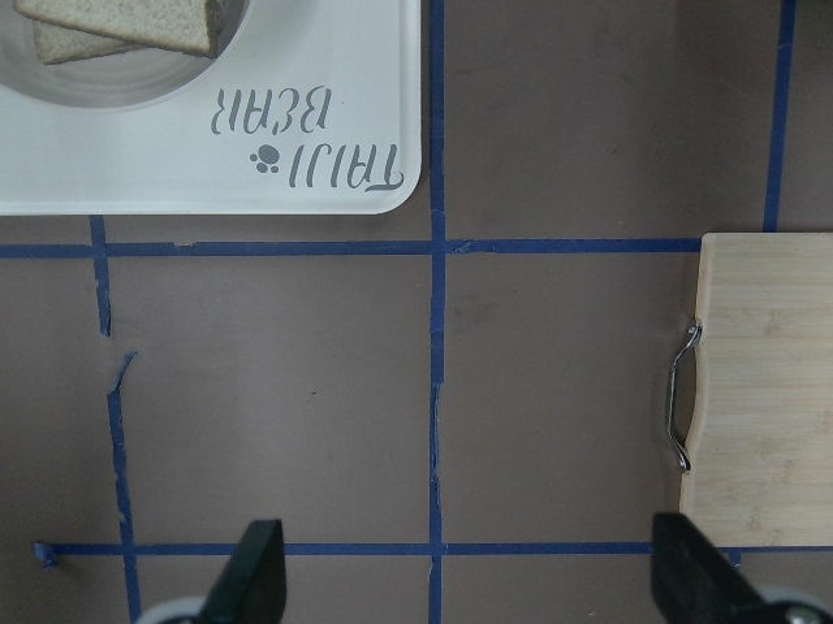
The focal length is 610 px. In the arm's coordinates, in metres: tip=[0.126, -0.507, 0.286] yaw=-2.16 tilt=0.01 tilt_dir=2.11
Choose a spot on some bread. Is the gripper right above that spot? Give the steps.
Bread: pixel (172, 25)
Spot straight below the gripper: (438, 342)
Offset right in the picture ≈ -0.161 m
Offset up in the picture ≈ 0.214 m
Picture right, in the arm's axes = (cos(yaw), sin(yaw)) = (cos(-2.16), sin(-2.16)) = (-0.556, -0.831)
Picture up, in the arm's axes = (-sin(yaw), cos(yaw)) = (0.831, -0.556)
Move = offset right × picture right + offset up × picture up = -0.161 × (-0.556, -0.831) + 0.214 × (0.831, -0.556) = (0.267, 0.015) m
New position = tip + move = (0.126, -0.507) + (0.267, 0.015) = (0.393, -0.492) m
Length of the move = √(0.267² + 0.015²) = 0.267 m
Lined up (within 0.02 m)? 0.267 ≥ 0.02, so no
